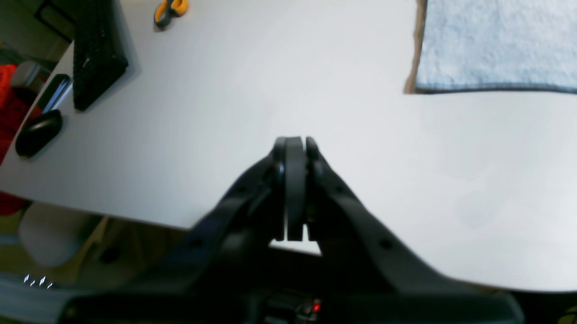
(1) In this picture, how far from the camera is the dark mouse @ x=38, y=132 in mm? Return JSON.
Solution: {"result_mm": 515}
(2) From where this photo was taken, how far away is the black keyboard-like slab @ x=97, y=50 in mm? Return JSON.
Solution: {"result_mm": 519}
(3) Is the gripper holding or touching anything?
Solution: No, the gripper doesn't appear to be holding anything.
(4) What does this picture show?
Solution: A dark gripper reaches over a white tabletop that has a light blue-grey cloth, a black keyboard, a computer mouse and an orange-handled item near its edges.
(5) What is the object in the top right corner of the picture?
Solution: It is a light blue-grey piece of cloth lying flat.
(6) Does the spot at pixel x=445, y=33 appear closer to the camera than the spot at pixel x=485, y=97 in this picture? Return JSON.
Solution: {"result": false}
